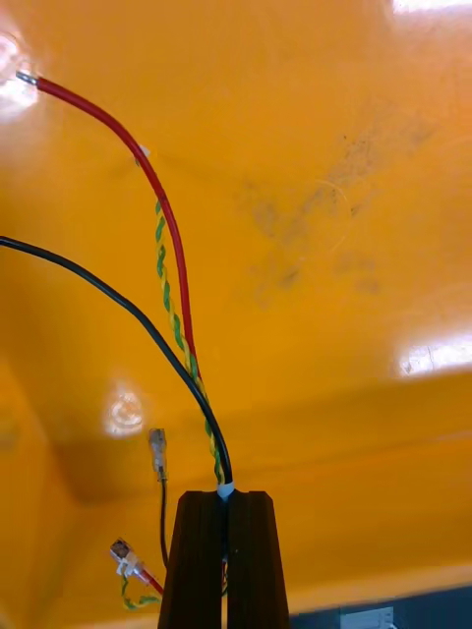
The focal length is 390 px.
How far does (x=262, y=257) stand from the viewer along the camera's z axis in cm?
17.1

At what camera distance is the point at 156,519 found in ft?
0.68

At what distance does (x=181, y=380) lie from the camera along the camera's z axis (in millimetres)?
194

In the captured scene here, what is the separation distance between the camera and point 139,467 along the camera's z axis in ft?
0.70

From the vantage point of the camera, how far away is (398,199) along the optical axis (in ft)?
0.54

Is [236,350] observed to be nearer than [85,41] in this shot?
No

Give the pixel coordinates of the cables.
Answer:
(195, 390)

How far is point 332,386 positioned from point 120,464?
123 mm

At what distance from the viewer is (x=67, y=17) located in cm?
13.2

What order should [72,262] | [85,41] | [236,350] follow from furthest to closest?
[236,350], [72,262], [85,41]

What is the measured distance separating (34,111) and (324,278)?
13.4 centimetres

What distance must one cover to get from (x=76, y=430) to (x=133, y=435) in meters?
0.03

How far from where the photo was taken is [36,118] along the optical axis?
14.4 cm

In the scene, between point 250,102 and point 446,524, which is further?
point 446,524

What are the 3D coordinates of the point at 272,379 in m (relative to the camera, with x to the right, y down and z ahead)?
(0.023, 0.033, 0.197)

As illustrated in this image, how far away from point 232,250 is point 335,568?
146 mm

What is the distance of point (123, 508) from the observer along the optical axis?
0.706ft

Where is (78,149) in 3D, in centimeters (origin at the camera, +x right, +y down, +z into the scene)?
(-5.8, -6.4, 15.0)
